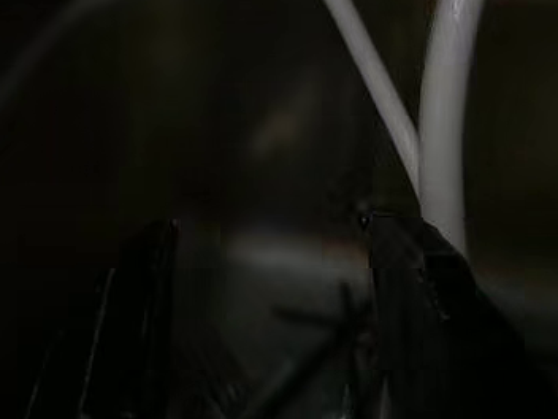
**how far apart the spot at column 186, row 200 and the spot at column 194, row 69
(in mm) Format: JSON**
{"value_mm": 84}

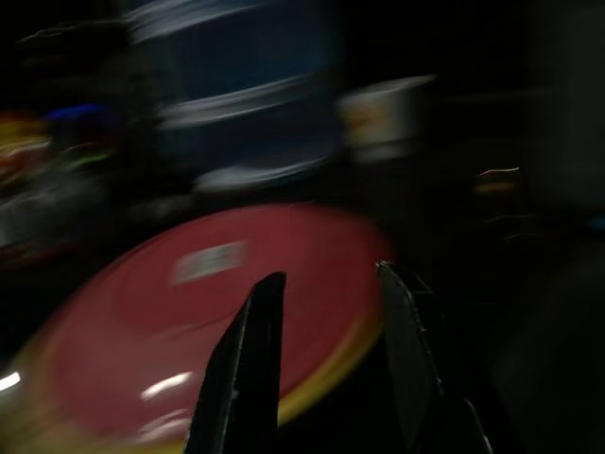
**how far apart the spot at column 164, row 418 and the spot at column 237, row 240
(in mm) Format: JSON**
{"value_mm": 135}

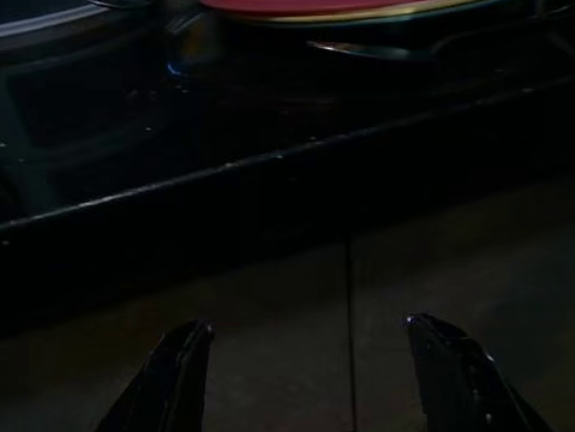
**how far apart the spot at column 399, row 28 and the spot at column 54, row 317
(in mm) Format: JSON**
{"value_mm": 225}

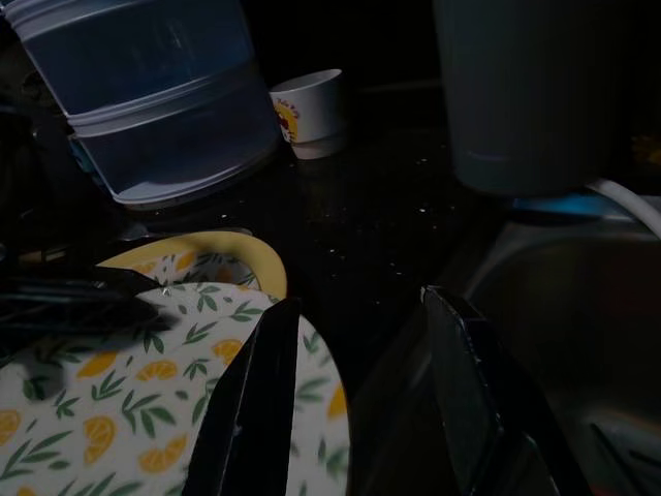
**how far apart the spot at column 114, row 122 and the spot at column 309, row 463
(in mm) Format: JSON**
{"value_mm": 420}

